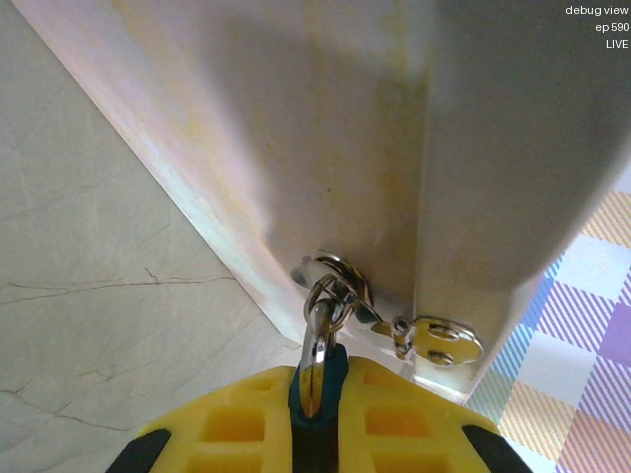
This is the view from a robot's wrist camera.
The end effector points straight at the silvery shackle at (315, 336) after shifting zero centimetres to the right and two centimetres up.
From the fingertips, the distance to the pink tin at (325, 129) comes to six centimetres.
